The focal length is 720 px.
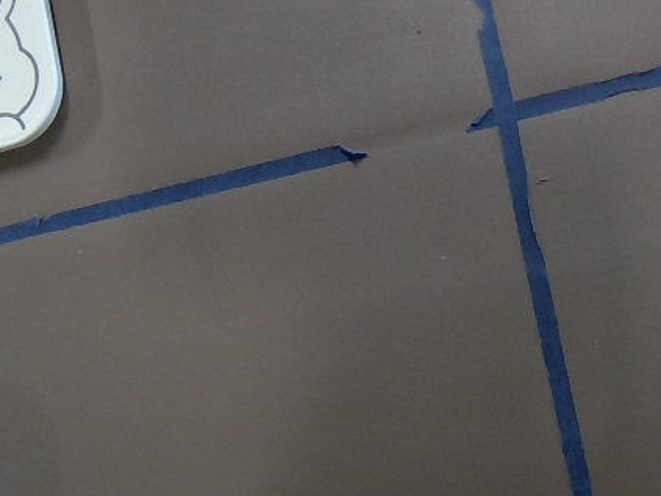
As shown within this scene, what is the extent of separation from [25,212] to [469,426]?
27.4 centimetres

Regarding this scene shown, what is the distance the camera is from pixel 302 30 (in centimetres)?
39.2

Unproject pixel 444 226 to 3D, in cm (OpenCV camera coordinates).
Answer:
(5.8, -1.1, 36.6)

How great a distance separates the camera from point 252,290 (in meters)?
0.385

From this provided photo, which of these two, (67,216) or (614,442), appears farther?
(67,216)

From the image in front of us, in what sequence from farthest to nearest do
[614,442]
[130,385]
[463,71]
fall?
[130,385] > [463,71] > [614,442]

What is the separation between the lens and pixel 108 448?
395mm

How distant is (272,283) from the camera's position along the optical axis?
383 mm

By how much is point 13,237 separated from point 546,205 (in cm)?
29.5

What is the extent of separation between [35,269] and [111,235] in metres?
0.050

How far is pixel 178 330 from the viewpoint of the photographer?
1.287 feet

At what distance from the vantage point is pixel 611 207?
0.349 meters

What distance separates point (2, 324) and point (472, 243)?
268mm

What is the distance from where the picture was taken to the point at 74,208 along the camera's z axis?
1.352 ft

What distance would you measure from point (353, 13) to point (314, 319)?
16.2 centimetres

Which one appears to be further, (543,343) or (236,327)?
(236,327)

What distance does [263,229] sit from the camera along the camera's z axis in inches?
15.23

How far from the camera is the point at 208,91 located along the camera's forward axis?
0.401m

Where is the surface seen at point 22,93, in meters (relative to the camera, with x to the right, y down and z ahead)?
(-0.176, -0.088, 0.423)

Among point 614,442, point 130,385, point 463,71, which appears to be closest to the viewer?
point 614,442

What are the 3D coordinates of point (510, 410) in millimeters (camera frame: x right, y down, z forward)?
(89, 80, 351)

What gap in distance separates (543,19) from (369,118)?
99mm

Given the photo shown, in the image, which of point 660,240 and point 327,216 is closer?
point 660,240
